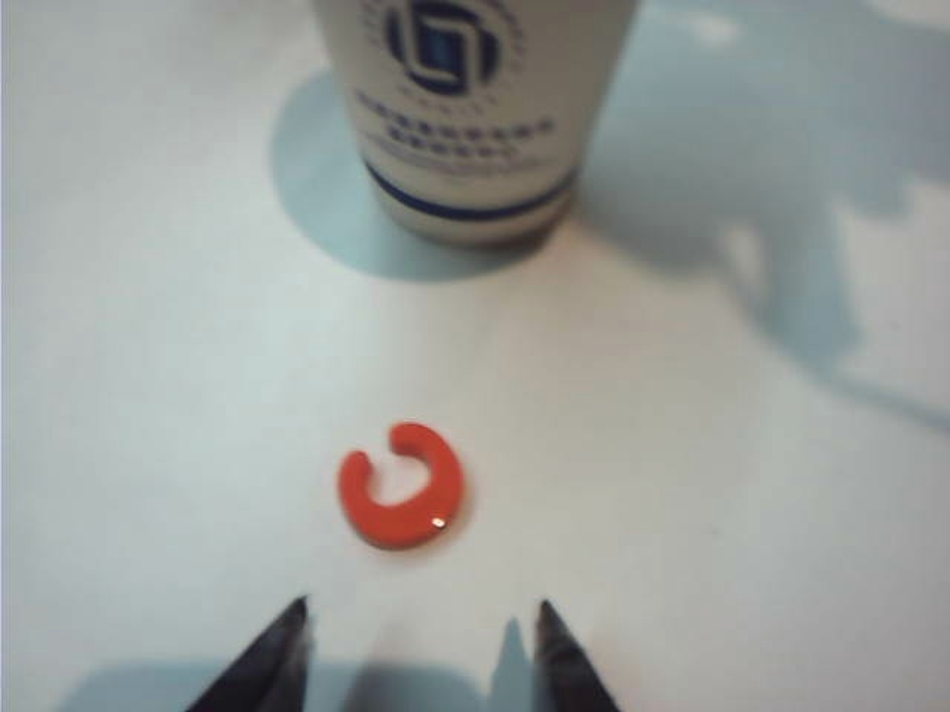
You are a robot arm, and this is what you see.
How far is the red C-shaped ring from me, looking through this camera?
~12.5 centimetres.
